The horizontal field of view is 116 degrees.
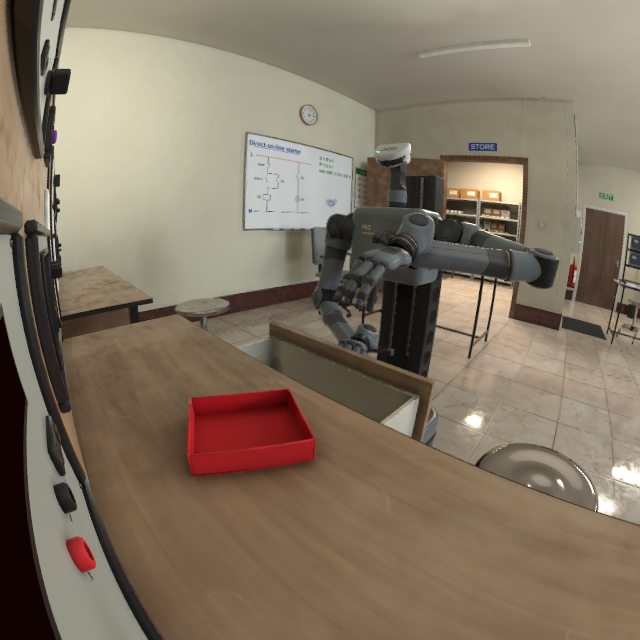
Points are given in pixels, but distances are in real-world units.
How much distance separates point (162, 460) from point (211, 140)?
3.314m

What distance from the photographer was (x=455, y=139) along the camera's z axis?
370.5 centimetres

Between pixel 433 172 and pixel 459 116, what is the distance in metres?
0.973

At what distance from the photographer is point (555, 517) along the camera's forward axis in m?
0.219

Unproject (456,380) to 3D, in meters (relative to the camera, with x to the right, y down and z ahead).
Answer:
(0.984, 0.436, 2.109)

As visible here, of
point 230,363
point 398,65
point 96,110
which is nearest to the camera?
point 230,363

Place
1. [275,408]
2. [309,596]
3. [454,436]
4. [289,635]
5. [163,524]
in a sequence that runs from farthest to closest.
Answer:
[454,436]
[275,408]
[163,524]
[309,596]
[289,635]

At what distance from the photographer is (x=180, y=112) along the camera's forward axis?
2.430 metres

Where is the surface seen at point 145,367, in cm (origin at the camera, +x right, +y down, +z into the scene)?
(-32.8, 8.9, 52.8)

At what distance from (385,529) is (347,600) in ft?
0.270

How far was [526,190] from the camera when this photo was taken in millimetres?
3221

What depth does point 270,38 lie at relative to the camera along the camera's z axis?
2300 millimetres

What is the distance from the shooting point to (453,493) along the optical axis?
279 millimetres

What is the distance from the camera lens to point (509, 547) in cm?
20.1

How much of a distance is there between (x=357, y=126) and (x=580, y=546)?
204.40 inches

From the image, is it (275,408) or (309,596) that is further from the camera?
(275,408)

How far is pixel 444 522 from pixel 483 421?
1.649 metres

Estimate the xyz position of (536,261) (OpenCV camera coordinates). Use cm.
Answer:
(51.8, -14.0, 62.6)

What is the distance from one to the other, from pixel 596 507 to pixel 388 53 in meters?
3.930

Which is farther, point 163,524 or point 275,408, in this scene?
point 275,408

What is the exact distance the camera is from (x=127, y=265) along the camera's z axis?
8.267 feet

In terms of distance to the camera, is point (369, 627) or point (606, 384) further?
point (606, 384)

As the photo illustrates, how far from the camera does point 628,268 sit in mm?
4248
